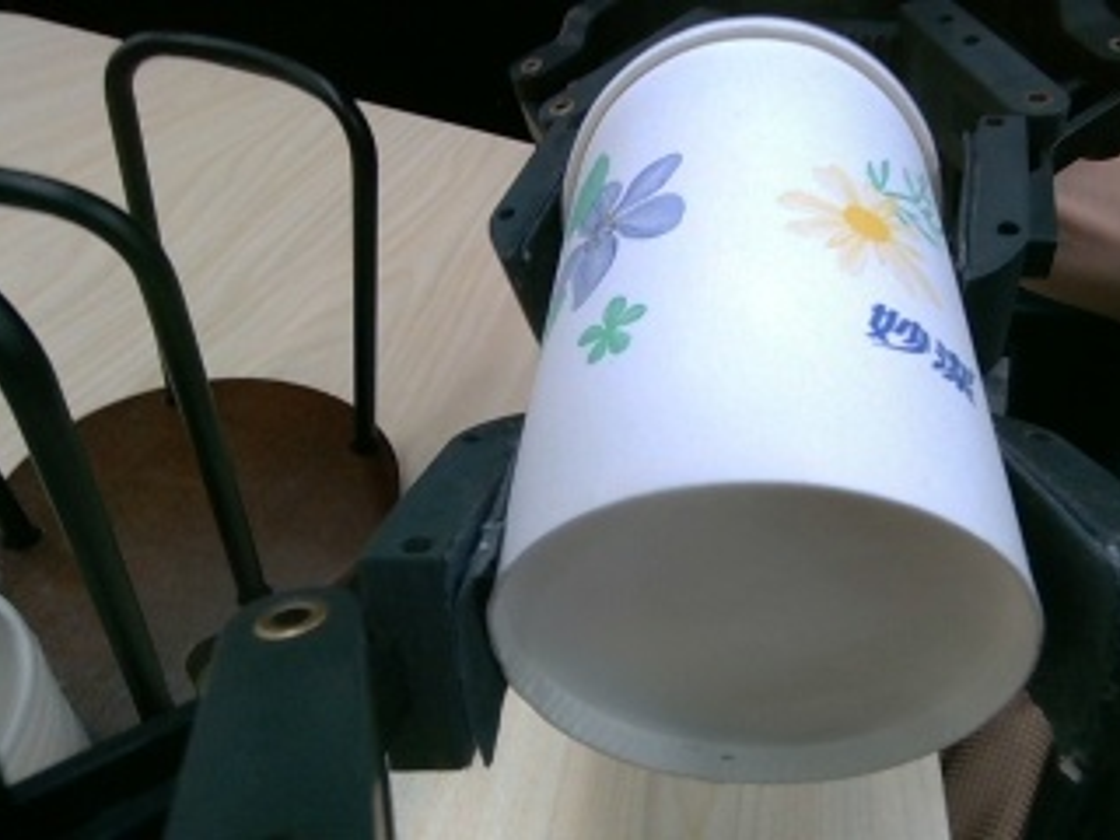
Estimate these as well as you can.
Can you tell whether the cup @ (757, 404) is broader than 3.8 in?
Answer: no
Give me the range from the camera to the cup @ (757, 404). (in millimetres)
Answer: Its depth is about 65 mm.
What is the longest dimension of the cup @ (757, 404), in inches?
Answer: Roughly 3.9 in at its longest.
